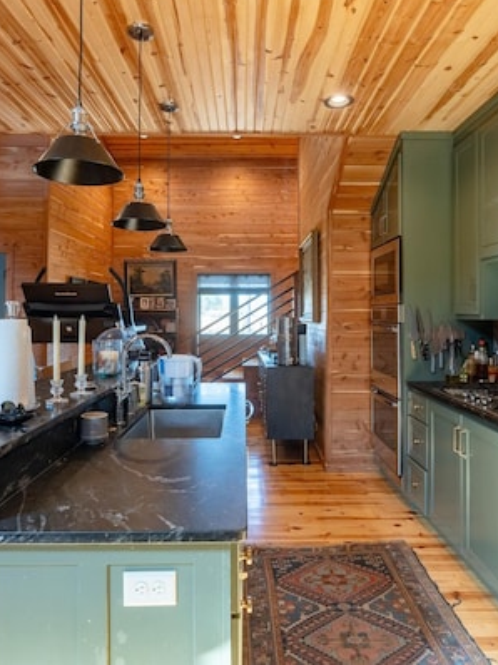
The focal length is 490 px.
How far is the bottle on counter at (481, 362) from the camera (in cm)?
342.6
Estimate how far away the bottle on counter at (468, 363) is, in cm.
344.1
